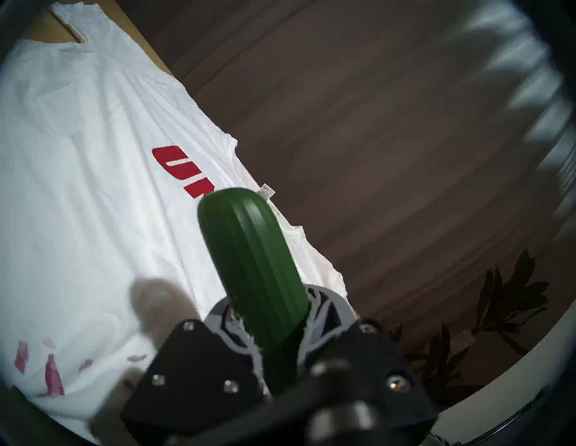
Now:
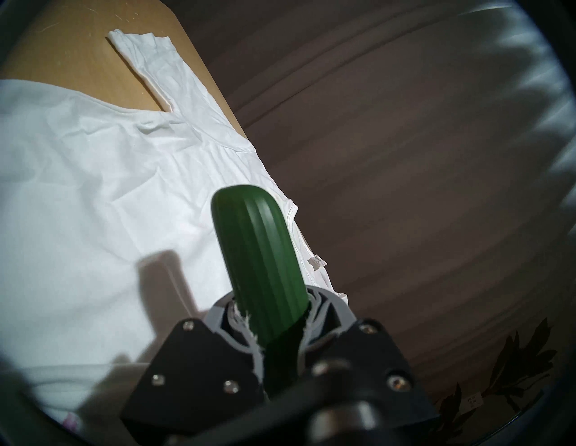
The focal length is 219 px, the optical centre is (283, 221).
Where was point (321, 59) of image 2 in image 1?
[262, 16]
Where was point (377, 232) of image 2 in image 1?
[340, 184]
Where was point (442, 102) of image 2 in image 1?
[389, 47]
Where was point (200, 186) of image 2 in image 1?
[106, 93]
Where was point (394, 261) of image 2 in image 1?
[360, 210]
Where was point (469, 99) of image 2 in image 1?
[416, 41]
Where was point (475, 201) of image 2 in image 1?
[432, 141]
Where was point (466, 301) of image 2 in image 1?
[436, 241]
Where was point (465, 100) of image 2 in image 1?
[412, 43]
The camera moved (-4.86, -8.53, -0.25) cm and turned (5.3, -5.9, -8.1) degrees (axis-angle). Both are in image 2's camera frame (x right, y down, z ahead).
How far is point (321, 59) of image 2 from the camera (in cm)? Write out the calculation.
Same point in image 1: (262, 16)
Lens distortion: too large to triangulate
Estimated depth ≈ 85.0 cm
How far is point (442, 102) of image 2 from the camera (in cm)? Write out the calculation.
Same point in image 1: (389, 47)
Lens distortion: too large to triangulate
Estimated depth ≈ 81.4 cm
